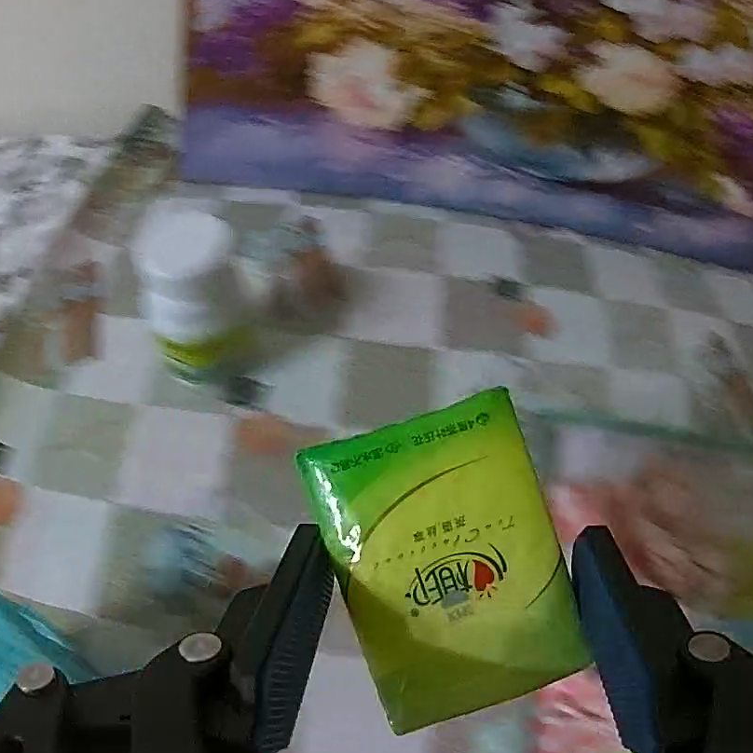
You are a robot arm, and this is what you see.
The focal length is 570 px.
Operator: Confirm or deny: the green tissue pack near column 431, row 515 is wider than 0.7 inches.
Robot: Yes.
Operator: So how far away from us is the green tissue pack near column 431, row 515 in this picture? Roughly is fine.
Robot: Around 4 inches.
